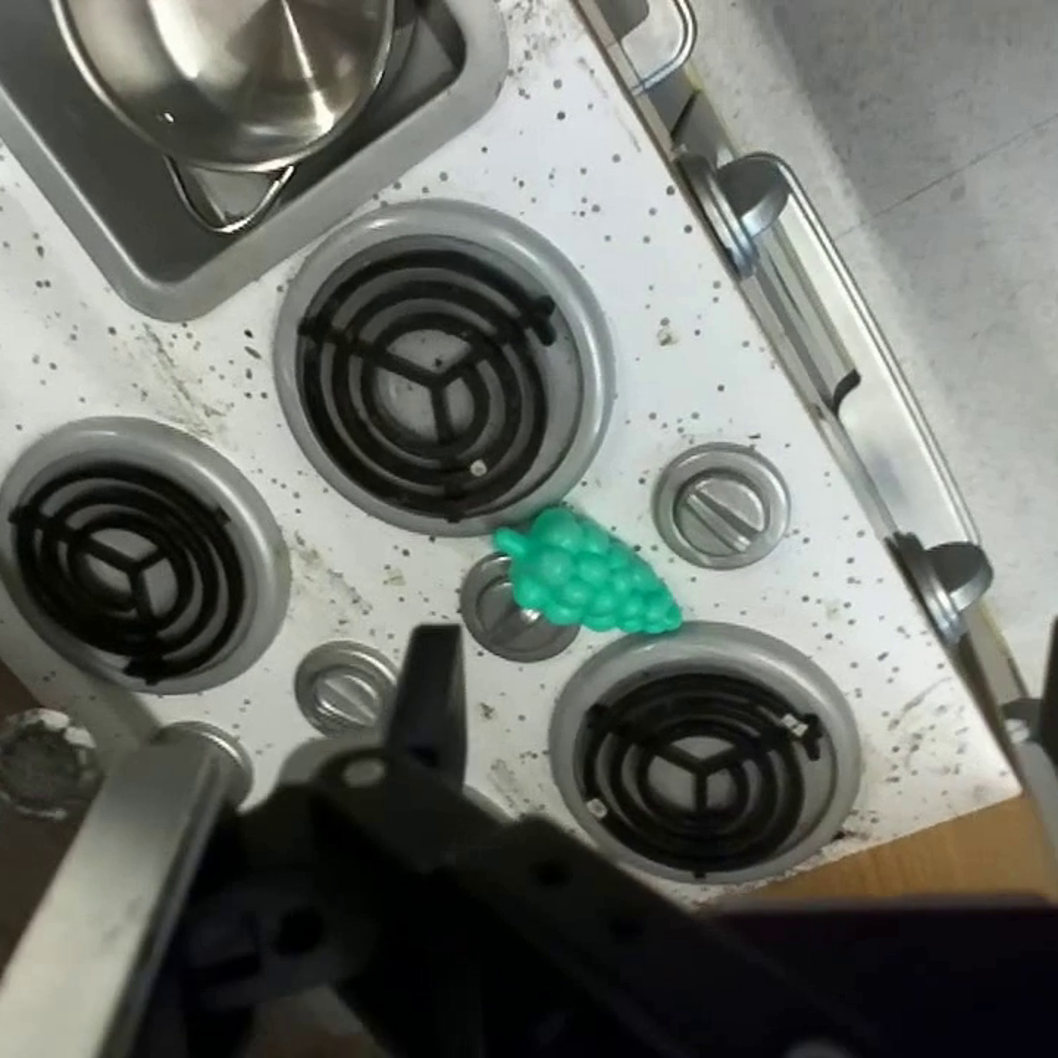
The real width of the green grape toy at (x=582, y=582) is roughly 1.6 inches.
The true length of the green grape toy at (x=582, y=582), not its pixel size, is 3.4 inches.
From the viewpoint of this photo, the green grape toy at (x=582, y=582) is 16.6 inches away.
